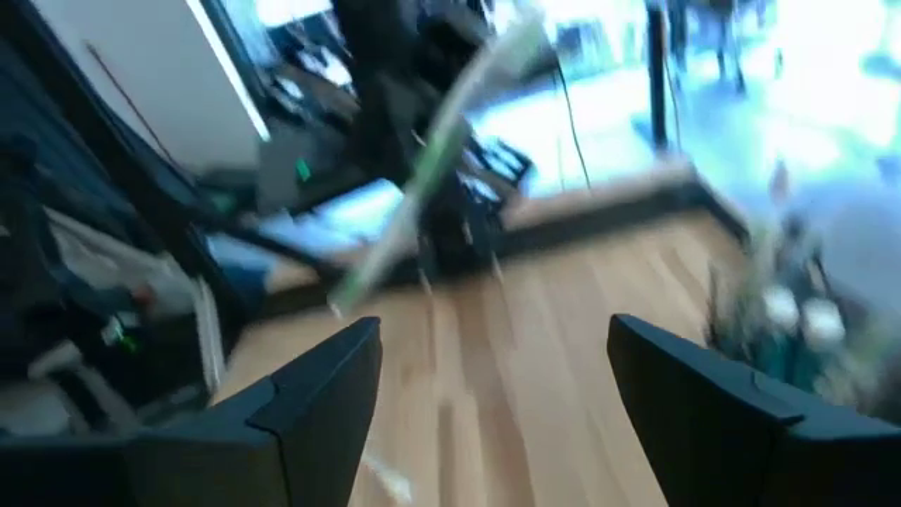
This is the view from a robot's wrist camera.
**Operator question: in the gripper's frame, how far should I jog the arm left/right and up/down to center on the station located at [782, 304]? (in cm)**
right 25.2, then down 11.3

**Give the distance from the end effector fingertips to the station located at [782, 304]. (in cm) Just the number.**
36.2

